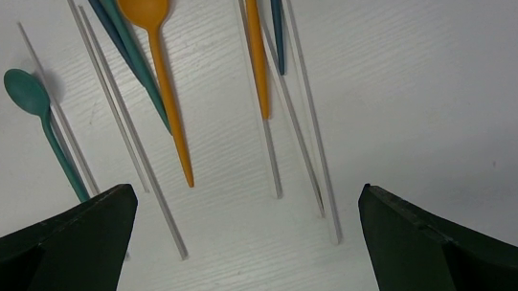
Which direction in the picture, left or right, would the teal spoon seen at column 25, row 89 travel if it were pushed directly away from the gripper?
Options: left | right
left

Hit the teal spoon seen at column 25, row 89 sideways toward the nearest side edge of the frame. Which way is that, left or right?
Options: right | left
left

